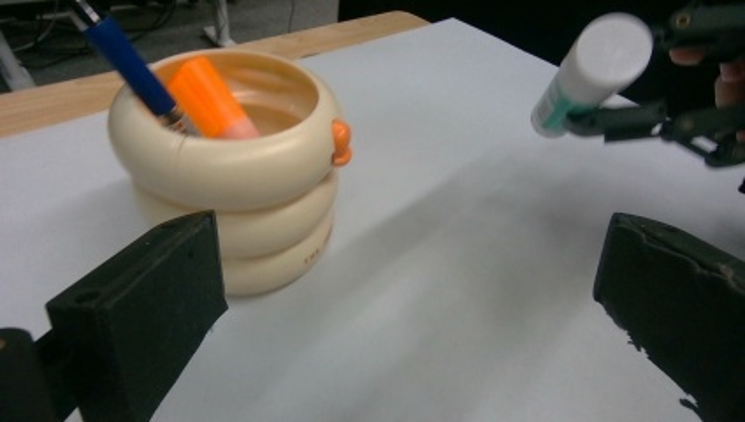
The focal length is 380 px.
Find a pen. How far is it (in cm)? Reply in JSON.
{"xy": [102, 30], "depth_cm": 13.7}
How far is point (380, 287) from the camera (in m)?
0.229
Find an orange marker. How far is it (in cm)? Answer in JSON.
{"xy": [201, 92], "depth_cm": 19.0}
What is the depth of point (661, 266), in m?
0.070
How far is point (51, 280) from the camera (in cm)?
20.0
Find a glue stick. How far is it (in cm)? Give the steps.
Pixel: (603, 64)
Edge pixels: (566, 57), (610, 95)
Span in the image = √((610 - 566)² + (95 - 57)²) = 58 px
True span ≈ 2.4 cm
Depth = focal length × true span / span in the image = 380 × 2.4 / 58 = 15.7 cm
